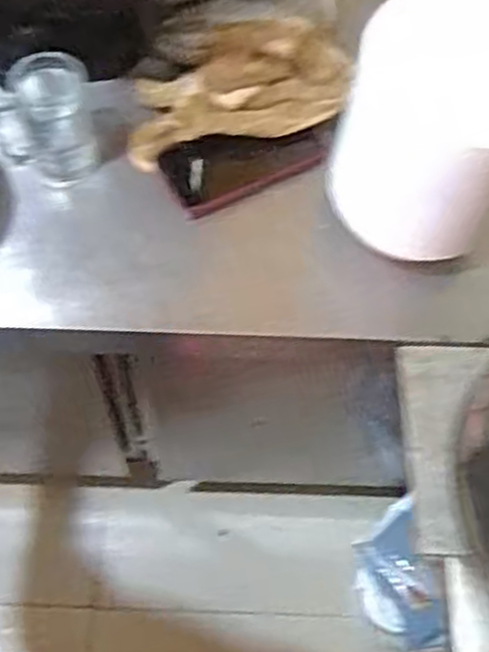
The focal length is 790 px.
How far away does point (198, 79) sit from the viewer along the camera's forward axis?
30.60 inches

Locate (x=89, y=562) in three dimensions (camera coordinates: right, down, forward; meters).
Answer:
(-0.269, 0.407, 1.360)

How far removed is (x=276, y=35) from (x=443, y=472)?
1.445 ft

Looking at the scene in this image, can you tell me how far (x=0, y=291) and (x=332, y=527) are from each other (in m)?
0.842

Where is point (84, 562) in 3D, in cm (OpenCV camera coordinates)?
(-27.7, 40.7, 135.9)

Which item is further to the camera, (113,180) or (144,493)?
(144,493)

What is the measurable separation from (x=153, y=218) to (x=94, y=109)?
14.8cm

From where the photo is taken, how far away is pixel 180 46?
0.793 meters

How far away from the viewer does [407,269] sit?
0.788 meters

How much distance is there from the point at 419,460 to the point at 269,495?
74.0 centimetres

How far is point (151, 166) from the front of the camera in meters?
0.791

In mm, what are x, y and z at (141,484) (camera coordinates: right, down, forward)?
(-186, 283, 1408)

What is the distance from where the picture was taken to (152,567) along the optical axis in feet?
4.486

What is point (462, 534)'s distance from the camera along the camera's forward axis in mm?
675

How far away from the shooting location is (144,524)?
1386 millimetres

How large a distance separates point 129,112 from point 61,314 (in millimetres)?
244

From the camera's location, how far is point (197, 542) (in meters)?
1.381

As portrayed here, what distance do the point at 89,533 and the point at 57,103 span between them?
34.22 inches

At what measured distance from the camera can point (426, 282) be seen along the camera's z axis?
781mm

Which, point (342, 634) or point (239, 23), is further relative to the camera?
point (342, 634)

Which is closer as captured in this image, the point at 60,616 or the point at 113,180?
the point at 113,180
